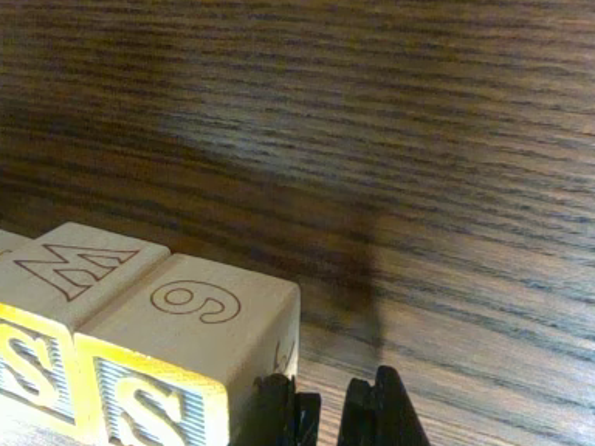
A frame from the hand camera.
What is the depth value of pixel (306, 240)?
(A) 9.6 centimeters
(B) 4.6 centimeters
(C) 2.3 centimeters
(A) 9.6 centimeters
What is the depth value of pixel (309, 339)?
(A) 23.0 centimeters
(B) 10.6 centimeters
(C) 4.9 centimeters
(B) 10.6 centimeters
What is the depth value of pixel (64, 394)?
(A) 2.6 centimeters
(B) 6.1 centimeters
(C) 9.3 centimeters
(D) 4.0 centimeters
(C) 9.3 centimeters
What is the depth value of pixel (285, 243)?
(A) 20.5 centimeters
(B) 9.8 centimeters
(B) 9.8 centimeters
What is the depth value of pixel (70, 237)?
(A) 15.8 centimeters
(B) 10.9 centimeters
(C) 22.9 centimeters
(B) 10.9 centimeters
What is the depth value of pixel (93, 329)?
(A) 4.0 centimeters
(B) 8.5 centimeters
(B) 8.5 centimeters
